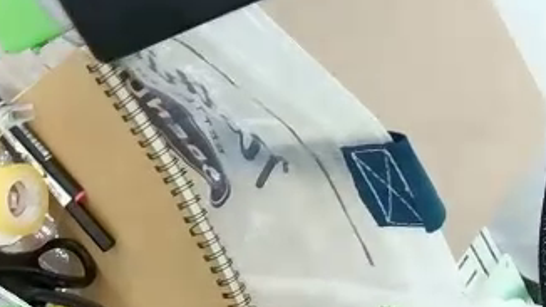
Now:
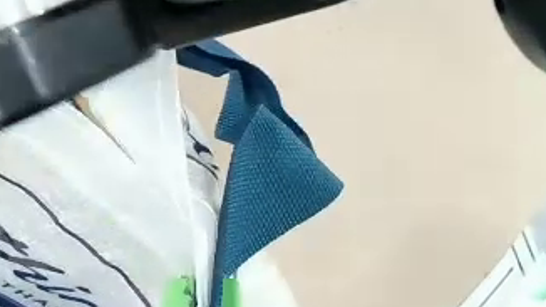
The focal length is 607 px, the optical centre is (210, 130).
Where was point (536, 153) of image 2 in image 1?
[486, 158]
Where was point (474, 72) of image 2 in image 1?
[418, 88]
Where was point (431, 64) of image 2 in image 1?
[375, 84]
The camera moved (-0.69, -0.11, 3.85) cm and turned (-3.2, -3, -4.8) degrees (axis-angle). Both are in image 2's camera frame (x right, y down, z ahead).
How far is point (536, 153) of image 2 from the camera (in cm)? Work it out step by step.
Same point in image 1: (486, 158)
Lens distortion: too large to triangulate
Depth by eye ≈ 61.7 cm
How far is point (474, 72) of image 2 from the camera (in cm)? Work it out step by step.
Same point in image 1: (418, 88)
Lens distortion: too large to triangulate
Depth by eye ≈ 58.0 cm
